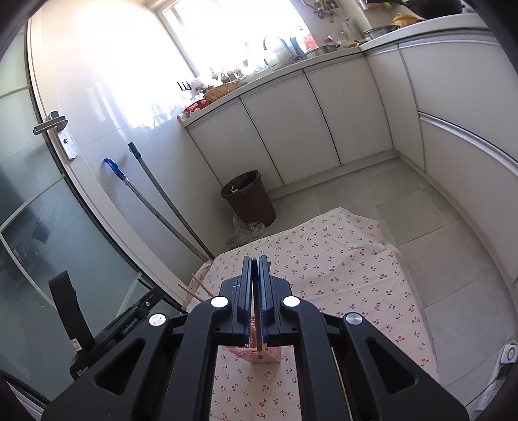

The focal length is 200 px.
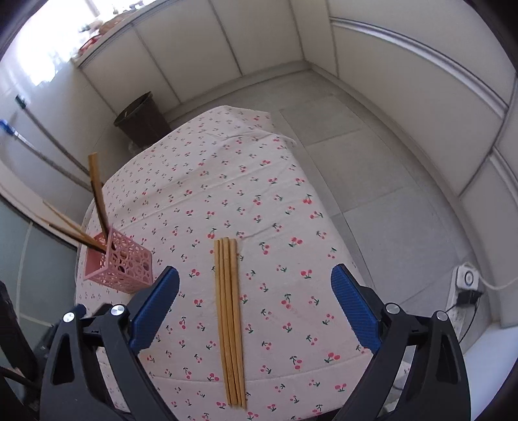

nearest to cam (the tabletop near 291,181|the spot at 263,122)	tabletop near 291,181
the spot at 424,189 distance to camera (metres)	0.468
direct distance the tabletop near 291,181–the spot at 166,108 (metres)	1.115
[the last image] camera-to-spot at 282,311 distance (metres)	0.217
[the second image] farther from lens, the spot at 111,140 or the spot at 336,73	spot at 111,140
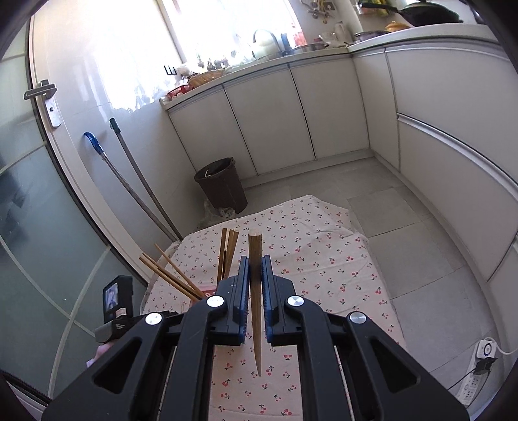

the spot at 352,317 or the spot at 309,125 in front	spot at 352,317
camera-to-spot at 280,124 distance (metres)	1.122
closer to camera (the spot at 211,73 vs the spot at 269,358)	spot at 269,358
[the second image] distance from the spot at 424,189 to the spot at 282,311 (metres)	0.599
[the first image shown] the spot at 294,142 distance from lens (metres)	1.142
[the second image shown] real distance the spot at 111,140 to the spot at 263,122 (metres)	0.935
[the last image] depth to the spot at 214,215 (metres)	1.157
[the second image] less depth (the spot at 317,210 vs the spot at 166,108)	spot at 317,210
